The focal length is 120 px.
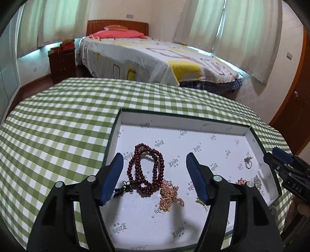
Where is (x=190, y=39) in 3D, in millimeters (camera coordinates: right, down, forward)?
(551, -1355, 1466)

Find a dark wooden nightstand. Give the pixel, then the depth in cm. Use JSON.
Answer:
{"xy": [62, 62], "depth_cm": 120.4}

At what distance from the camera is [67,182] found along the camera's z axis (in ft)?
0.403

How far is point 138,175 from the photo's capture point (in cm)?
15.2

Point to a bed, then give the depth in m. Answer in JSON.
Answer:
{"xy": [147, 56], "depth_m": 0.463}

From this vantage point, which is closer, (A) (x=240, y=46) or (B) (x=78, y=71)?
(A) (x=240, y=46)

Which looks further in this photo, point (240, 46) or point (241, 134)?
point (240, 46)

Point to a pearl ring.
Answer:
(248, 163)

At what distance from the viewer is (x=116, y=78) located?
2.305ft

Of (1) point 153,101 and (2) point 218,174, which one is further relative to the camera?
(1) point 153,101

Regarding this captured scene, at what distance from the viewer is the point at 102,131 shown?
8.10 inches

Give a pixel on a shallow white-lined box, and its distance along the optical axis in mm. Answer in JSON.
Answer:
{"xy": [186, 121], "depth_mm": 231}

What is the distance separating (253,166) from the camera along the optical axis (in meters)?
0.195

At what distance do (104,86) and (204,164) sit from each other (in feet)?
1.066

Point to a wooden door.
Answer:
(294,108)

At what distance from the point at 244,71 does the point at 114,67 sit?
5.025 feet

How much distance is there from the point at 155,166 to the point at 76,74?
211.1 centimetres

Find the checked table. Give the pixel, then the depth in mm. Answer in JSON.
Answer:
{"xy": [67, 116], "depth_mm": 214}

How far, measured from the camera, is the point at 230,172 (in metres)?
0.181

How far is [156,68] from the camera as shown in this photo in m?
0.445

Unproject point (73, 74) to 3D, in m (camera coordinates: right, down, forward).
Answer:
(-1.334, -0.824, 1.490)

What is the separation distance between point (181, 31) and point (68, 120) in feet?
6.984

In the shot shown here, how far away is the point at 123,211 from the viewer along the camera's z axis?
116 millimetres
